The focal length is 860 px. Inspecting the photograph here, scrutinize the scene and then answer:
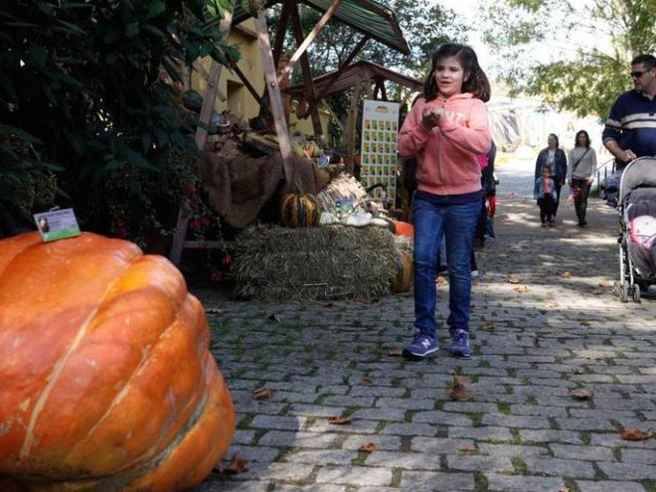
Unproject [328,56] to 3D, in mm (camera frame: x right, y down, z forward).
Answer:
(14, -6255, 28402)

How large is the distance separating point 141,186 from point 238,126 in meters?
3.24

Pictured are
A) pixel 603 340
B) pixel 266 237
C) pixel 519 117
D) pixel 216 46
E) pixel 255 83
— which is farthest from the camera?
pixel 519 117

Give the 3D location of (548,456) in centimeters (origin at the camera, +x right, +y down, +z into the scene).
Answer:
(92, 88, 362)

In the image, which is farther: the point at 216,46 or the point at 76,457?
the point at 216,46

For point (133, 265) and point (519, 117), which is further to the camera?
point (519, 117)

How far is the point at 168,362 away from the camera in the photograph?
112 inches

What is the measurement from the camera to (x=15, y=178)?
11.0ft

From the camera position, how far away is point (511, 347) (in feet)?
19.4

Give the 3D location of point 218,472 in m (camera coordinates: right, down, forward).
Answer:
(-0.43, 0.89, 3.38)

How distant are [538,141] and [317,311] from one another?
65996 mm

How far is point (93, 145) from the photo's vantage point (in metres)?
4.35

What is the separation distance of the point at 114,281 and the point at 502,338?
3.85 meters

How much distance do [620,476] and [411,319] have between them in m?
3.69

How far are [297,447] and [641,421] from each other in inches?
66.2

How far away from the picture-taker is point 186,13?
4.74m

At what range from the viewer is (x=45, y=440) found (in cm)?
262

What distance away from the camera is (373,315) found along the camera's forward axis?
7.22 meters

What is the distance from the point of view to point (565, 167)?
17451mm

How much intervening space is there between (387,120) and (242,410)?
9.17 meters

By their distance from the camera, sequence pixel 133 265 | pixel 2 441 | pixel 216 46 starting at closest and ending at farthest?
pixel 2 441 < pixel 133 265 < pixel 216 46

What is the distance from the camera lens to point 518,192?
32.0 meters
